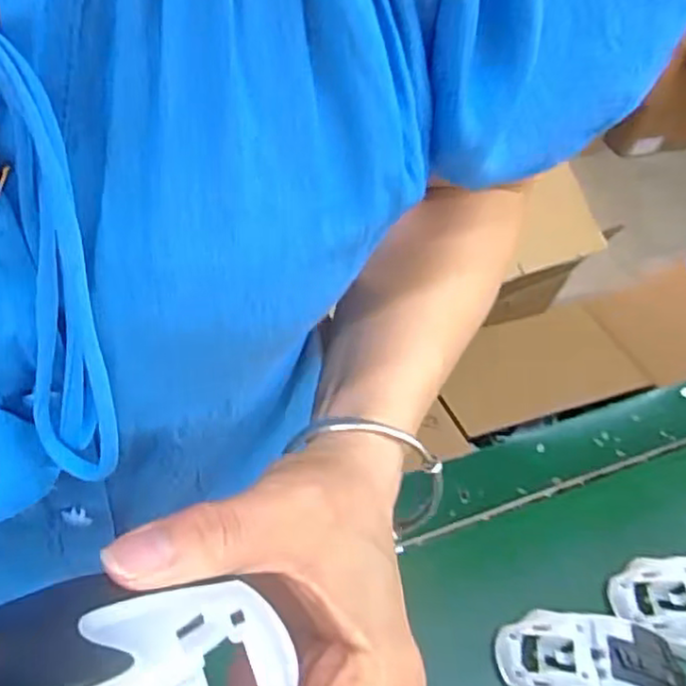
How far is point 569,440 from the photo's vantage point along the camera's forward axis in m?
0.595

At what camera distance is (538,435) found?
1.946 ft

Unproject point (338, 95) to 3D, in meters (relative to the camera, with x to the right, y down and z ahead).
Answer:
(-0.003, -0.059, 0.162)

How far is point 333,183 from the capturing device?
17.4cm

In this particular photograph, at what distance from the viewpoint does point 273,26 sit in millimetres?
149

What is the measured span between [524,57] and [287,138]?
0.074 m

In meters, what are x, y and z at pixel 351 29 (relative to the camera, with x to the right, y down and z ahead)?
(0.000, -0.071, 0.155)

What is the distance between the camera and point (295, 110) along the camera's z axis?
160 mm

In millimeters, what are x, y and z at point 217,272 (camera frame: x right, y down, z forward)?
(-34, -18, 168)

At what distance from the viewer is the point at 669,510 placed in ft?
1.926

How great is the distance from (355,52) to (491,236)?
0.589 feet

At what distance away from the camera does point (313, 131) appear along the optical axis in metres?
0.164

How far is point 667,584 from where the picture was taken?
501 mm

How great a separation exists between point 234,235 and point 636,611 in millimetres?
448

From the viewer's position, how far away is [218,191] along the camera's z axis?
15.8 centimetres

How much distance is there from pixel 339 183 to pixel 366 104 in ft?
0.067
